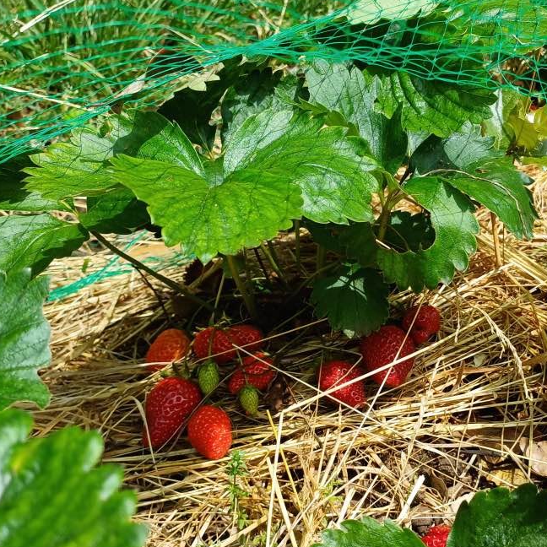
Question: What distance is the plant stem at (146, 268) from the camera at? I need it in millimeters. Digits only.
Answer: 516

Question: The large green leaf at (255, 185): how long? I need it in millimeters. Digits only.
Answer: 103

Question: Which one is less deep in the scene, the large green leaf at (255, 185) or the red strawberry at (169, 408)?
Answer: large green leaf

